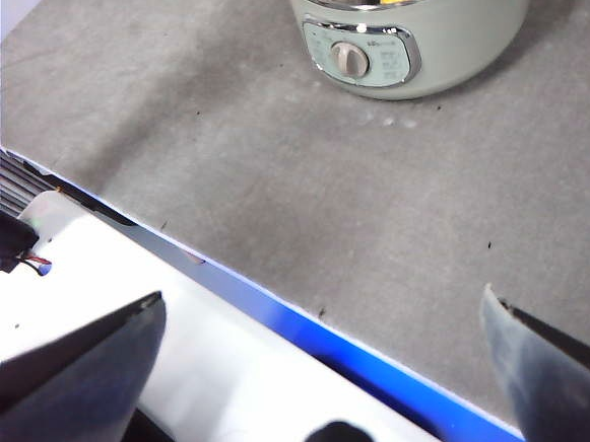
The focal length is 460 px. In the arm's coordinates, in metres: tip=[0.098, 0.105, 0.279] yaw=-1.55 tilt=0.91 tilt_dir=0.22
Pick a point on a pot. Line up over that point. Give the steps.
Pot: pixel (405, 33)
Where the gripper would land: (416, 413)
Offset right in the picture: about 0.026 m, after correcting for the viewing angle (in raw pixels, the point is left of the landing spot)
Offset up in the picture: about 0.290 m
Picture right, in the arm's axes = (cos(yaw), sin(yaw)) = (cos(-1.55), sin(-1.55)) = (0.021, -1.000)
Picture up, in the arm's axes = (-sin(yaw), cos(yaw)) = (1.000, 0.021)
Move = offset right * picture right + offset up * picture up = 0.026 * (0.021, -1.000) + 0.290 * (1.000, 0.021) = (0.291, -0.020) m
Target = tip + move = (0.098, 0.105) + (0.291, -0.020) = (0.389, 0.085) m
Length of the move = sqrt(0.291^2 + (-0.020)^2) = 0.292 m
Lined up before the move (within 0.02 m)? 0.292 >= 0.02, so no
